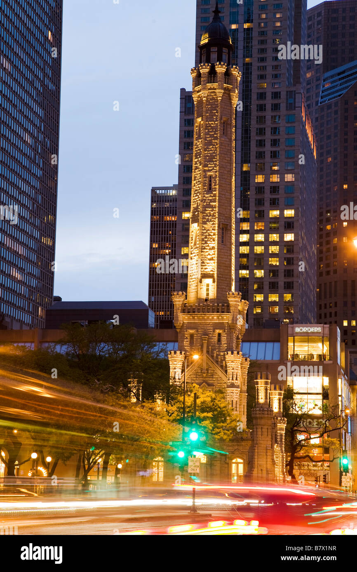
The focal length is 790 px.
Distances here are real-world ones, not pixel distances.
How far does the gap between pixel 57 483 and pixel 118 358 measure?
29373 mm

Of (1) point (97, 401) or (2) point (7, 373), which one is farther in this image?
(1) point (97, 401)

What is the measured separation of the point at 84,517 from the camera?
3078 cm

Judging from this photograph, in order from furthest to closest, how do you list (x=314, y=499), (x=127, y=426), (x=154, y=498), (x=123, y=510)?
1. (x=127, y=426)
2. (x=314, y=499)
3. (x=154, y=498)
4. (x=123, y=510)

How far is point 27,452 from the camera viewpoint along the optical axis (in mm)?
76750

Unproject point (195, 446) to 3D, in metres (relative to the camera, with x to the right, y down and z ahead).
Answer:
(1.15, 11.07, 54.28)

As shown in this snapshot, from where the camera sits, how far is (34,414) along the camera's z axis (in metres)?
43.8

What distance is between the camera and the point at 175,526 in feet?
92.5

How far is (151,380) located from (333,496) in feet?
77.6

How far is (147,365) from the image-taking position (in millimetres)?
78312

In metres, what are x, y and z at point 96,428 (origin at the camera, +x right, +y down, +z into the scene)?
(-6.33, 11.01, 61.03)

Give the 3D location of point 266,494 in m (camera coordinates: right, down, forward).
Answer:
(6.00, 14.20, 53.59)

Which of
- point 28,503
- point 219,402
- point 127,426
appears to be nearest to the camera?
point 28,503

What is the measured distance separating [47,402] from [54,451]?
43.1 ft

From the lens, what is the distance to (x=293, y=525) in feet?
99.5

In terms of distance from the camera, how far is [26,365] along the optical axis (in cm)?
7475

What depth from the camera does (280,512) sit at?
3872 cm

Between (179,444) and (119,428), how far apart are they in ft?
28.0

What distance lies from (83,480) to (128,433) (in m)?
5.69

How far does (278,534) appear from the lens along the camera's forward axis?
24.4 meters

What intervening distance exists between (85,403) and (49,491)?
16980 millimetres
